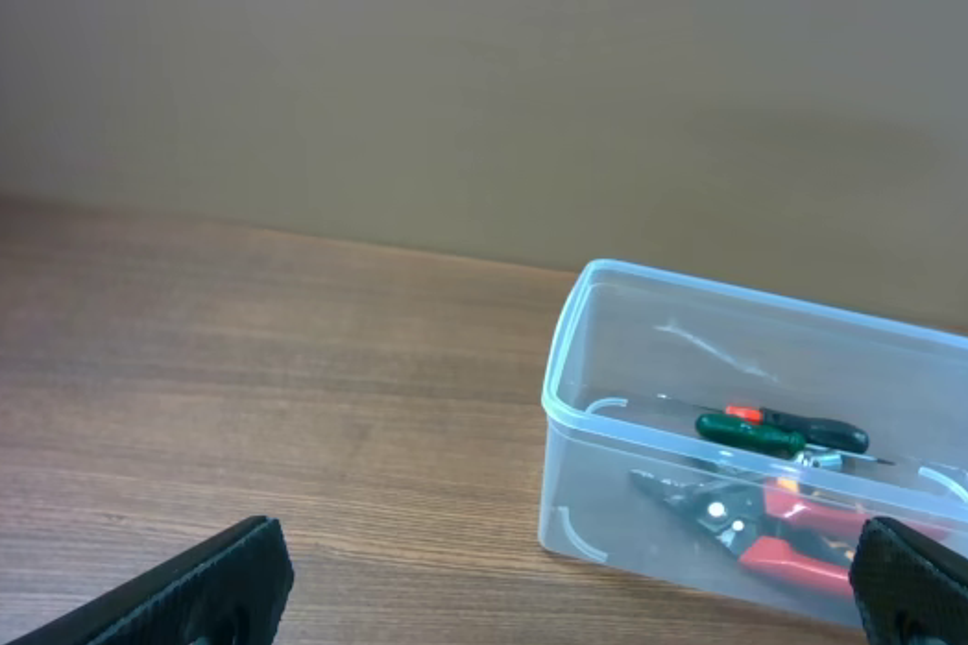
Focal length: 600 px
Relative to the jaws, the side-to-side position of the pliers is 10.3 cm to the right.
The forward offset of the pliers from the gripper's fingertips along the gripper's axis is 14.4 cm.
